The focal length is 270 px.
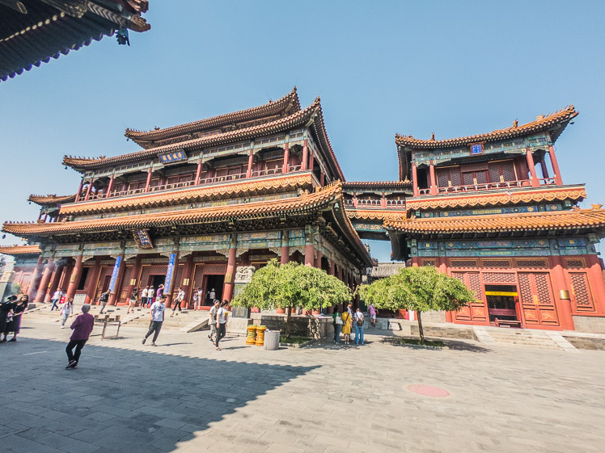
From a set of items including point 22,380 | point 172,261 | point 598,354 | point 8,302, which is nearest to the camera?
point 22,380

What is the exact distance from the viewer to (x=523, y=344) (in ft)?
38.3

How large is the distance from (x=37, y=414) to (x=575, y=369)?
477 inches

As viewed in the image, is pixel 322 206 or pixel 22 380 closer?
pixel 22 380

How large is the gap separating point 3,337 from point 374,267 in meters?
36.1

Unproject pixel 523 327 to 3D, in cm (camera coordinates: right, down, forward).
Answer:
(1146, 522, 1377)

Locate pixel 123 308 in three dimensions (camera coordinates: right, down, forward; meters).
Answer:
(-11.39, 5.18, 17.41)

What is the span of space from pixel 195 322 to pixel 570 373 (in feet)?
44.3

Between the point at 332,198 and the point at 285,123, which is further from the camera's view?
the point at 285,123

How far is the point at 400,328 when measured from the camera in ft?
48.9

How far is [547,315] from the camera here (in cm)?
1344

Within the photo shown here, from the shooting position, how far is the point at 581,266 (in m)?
13.3

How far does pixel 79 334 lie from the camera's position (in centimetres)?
608

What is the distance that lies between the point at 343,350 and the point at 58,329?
12.9m

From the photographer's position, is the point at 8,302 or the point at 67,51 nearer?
the point at 67,51

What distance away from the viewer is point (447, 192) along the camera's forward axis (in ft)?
59.1

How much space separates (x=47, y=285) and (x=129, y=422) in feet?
78.9

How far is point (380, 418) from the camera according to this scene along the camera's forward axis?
3746 mm

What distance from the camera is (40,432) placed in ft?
9.94

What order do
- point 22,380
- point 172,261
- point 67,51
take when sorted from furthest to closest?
point 172,261 → point 22,380 → point 67,51

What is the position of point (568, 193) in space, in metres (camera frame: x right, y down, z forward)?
(15.12, -1.90, 14.98)

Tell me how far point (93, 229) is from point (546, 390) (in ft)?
75.0

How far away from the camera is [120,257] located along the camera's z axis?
18228 mm
